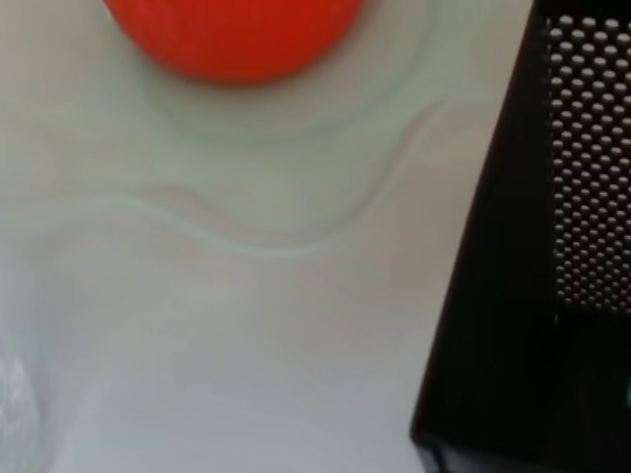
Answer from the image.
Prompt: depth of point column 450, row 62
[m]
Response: Approx. 0.279m

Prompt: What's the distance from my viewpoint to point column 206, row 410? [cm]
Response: Approx. 24.2cm

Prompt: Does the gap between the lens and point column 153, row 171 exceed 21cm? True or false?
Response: True

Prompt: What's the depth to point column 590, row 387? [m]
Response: Approx. 0.219m

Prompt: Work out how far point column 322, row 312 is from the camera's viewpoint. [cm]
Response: Approx. 24.9cm

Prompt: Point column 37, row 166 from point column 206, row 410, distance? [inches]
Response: Approx. 3.9in

